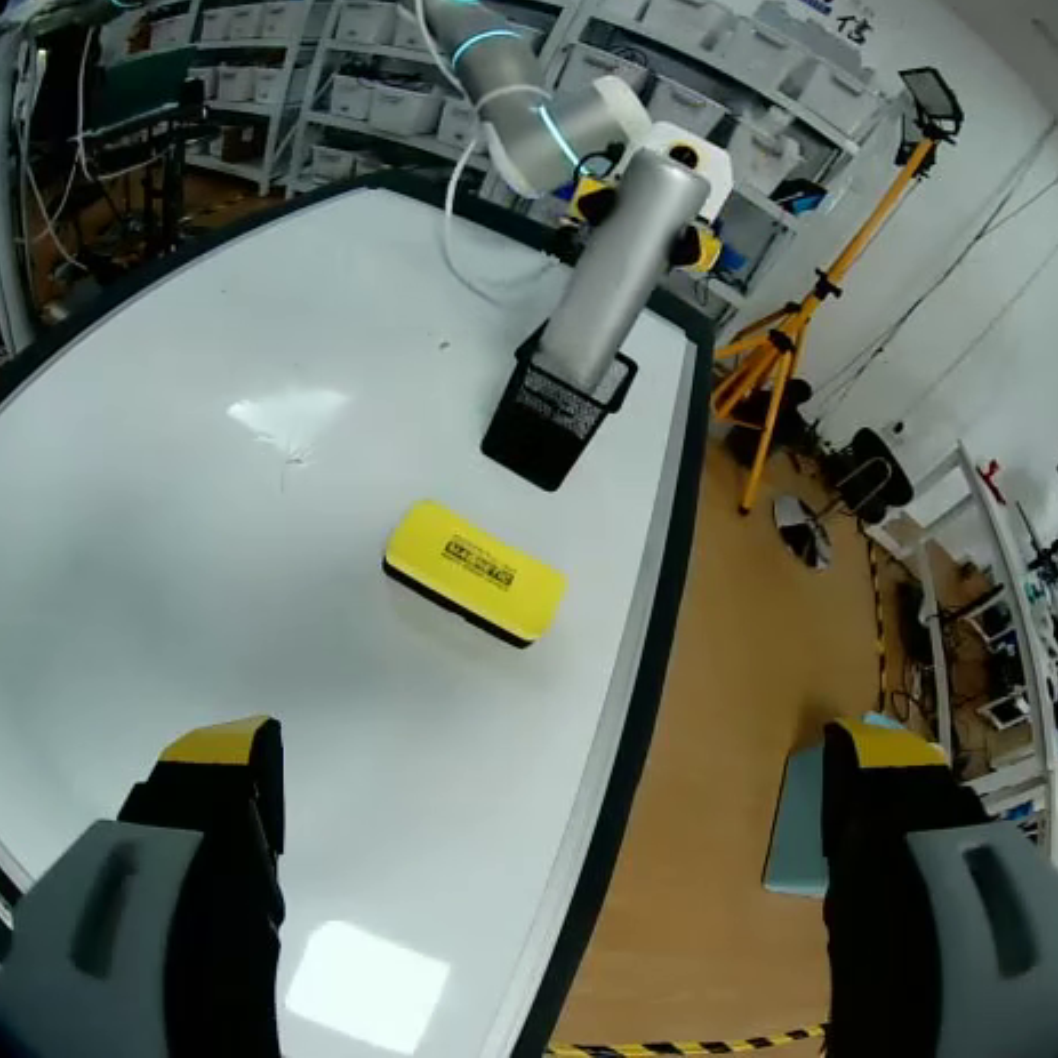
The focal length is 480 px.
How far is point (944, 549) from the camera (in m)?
2.718
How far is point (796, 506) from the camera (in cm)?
197.8
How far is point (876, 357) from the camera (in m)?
2.045
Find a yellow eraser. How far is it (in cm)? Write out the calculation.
Position in the image: (442, 556)
Endpoints: (397, 531), (552, 618)
Size in the image = sqrt((552 - 397)^2 + (618 - 531)^2) = 178 px
Physical size: about 10.8 cm
Depth = focal length * physical size / size in the image = 480 * 10.8 / 178 = 29.1 cm
